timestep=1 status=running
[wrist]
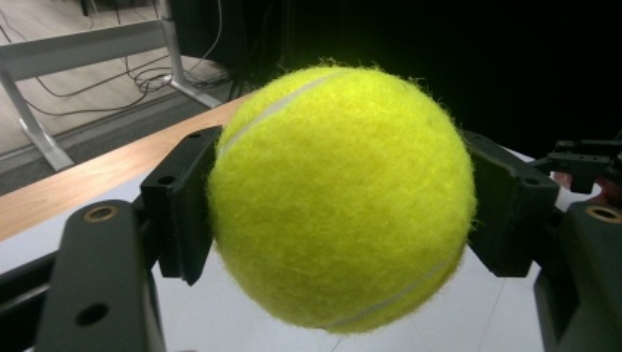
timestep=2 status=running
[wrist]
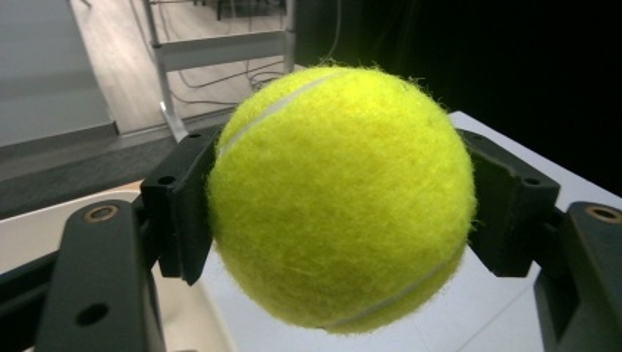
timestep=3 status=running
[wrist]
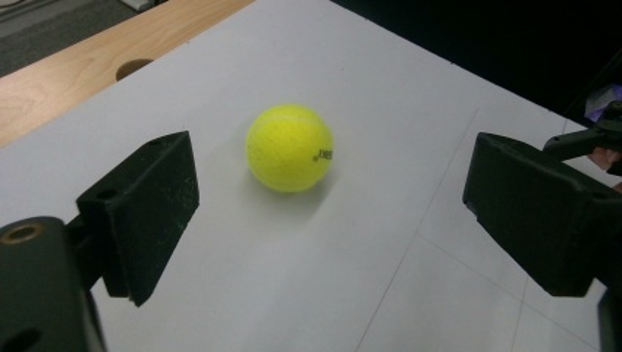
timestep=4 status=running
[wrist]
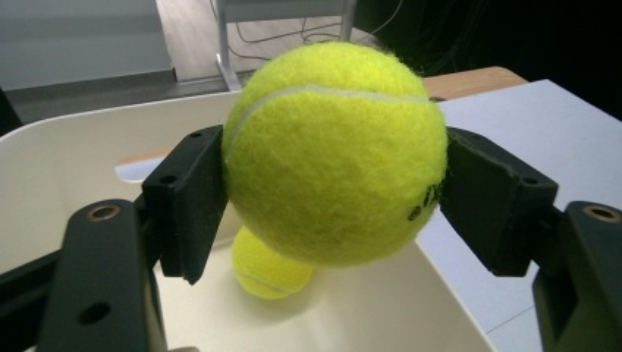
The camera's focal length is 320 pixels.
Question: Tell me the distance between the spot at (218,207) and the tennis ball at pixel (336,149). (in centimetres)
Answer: 4.3 cm or so.

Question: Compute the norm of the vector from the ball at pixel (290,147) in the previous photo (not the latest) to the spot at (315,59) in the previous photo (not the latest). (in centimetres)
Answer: Estimated: 19.1 cm.

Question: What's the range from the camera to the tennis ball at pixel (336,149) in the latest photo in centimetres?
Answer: 8.0 cm or so.

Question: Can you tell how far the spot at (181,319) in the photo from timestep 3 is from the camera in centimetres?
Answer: Roughly 19.9 cm from the viewpoint.

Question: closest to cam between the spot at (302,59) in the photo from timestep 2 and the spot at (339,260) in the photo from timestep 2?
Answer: That would be the spot at (339,260) in the photo from timestep 2.

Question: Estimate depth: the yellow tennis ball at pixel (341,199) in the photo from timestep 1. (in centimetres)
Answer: Somewhere near 7.0 cm.

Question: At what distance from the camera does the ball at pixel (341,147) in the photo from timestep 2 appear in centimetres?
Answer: Close to 6.8 cm.

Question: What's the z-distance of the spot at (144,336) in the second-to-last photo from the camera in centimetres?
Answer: Around 19.0 cm.

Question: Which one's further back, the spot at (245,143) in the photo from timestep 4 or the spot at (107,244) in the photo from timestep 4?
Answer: The spot at (245,143) in the photo from timestep 4 lies farther out.

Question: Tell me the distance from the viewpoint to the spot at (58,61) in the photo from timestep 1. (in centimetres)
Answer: About 142.0 cm from the camera.

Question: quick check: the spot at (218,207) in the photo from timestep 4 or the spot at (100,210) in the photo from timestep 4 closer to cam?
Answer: The spot at (100,210) in the photo from timestep 4, it seems.

